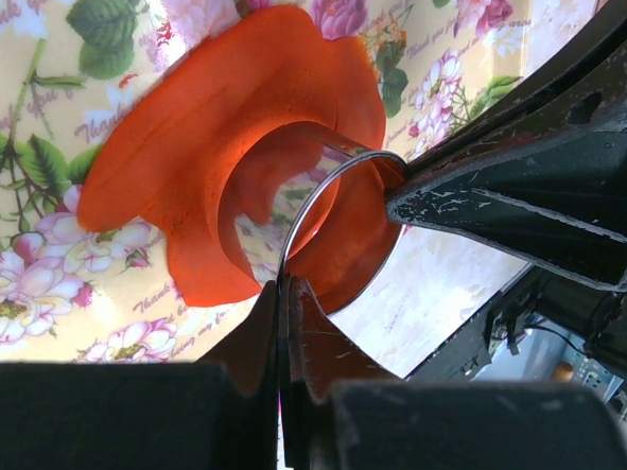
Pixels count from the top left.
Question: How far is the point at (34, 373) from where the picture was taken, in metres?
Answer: 0.033 metres

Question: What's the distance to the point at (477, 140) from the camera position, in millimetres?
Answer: 145 millimetres

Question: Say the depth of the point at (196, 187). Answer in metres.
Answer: 0.157 metres

